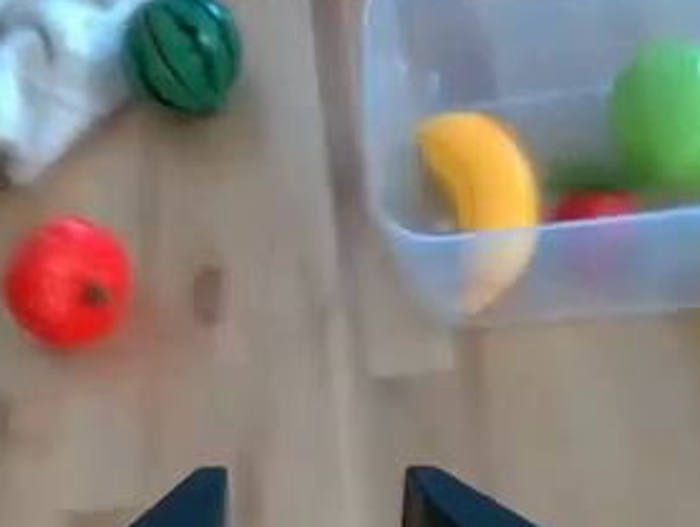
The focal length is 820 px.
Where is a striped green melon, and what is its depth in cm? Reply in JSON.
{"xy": [180, 44], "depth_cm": 40.9}
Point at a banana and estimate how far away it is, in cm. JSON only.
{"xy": [477, 165], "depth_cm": 34.7}
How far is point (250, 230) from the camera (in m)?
0.404
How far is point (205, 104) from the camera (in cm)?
42.4
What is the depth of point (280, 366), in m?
0.365
